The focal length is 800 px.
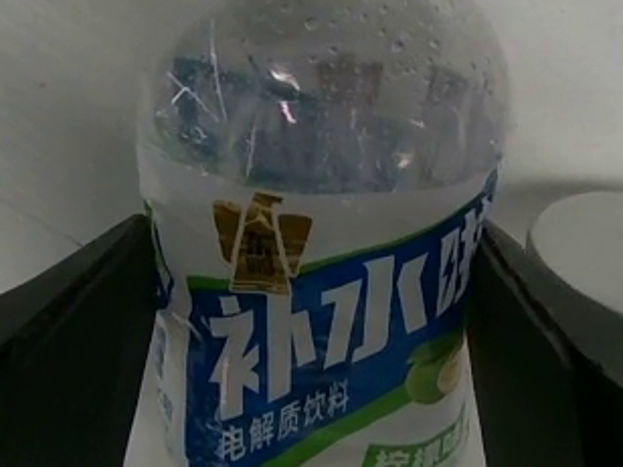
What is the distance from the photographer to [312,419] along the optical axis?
14.1 centimetres

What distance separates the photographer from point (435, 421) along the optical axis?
0.477ft

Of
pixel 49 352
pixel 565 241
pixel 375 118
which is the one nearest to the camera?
pixel 49 352

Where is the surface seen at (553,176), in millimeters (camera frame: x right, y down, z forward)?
(60, -14, 195)

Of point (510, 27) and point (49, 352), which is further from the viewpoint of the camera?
point (510, 27)

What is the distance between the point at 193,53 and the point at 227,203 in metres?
0.025

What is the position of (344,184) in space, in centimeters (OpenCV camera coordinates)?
(0.5, -0.7, 11.9)

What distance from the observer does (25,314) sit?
9.8cm

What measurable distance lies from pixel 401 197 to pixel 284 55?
2.8 centimetres

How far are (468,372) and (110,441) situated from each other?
0.066m

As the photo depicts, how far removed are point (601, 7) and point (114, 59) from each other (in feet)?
0.359

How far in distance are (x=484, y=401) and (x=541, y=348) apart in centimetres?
4.0

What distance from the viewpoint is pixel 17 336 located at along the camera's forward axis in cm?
9.1

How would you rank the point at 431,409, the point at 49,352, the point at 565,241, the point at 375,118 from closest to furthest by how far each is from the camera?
the point at 49,352, the point at 375,118, the point at 431,409, the point at 565,241

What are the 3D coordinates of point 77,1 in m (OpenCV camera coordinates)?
(-0.049, -0.049, 0.164)

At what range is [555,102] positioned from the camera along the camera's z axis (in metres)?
0.184

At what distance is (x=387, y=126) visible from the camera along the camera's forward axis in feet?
0.385

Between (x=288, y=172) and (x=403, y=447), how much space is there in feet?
0.191

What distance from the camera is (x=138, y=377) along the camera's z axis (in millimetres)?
136

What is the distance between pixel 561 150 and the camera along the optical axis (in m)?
0.191

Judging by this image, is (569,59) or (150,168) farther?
(569,59)

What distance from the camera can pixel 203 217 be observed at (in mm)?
125

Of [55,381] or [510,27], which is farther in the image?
[510,27]
